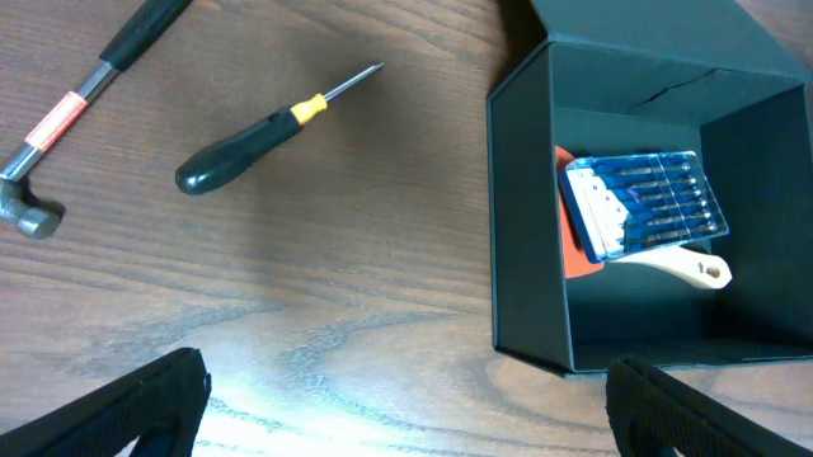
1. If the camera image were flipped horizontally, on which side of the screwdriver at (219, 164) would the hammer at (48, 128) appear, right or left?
right
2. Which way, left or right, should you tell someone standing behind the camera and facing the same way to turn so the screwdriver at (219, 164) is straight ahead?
left
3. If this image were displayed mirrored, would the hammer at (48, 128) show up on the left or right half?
right
